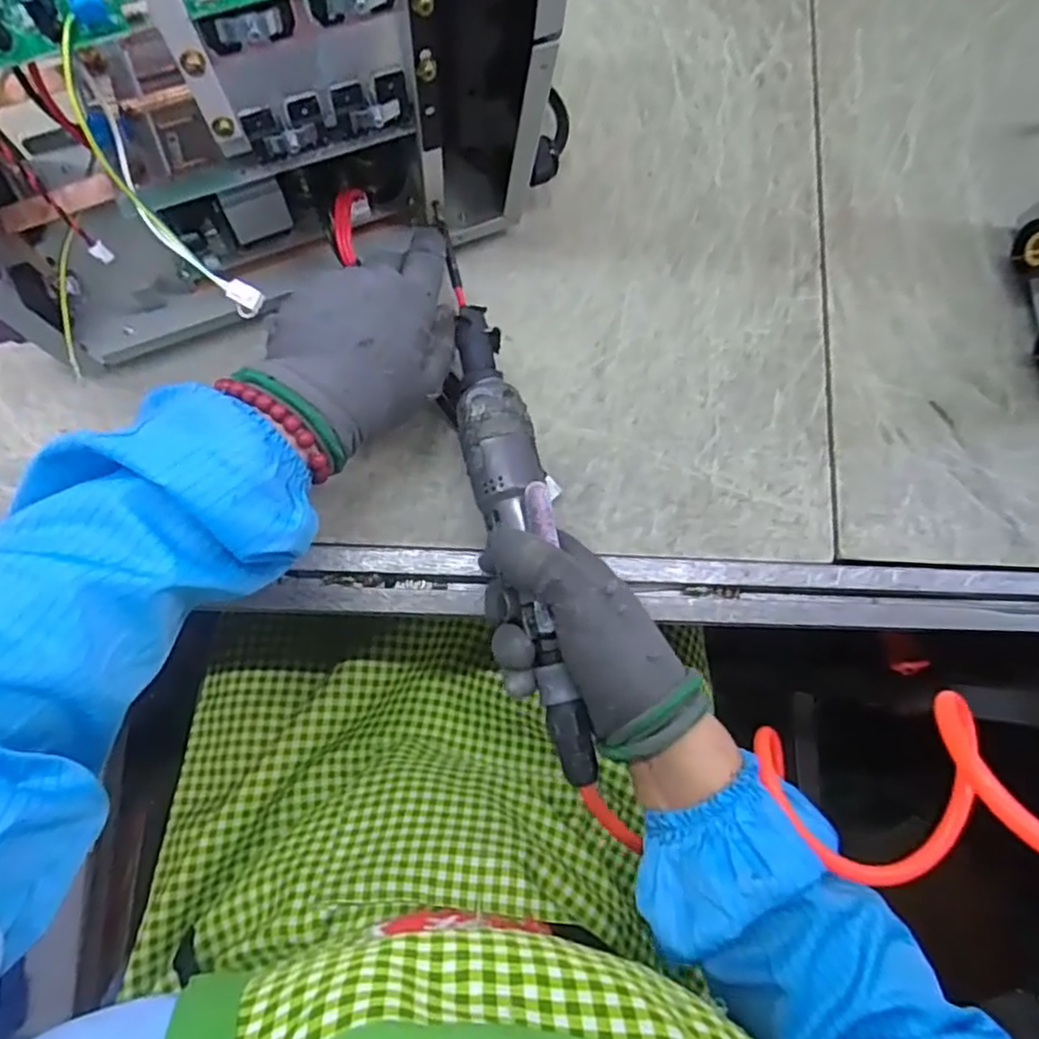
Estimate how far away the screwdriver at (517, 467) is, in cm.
36.8
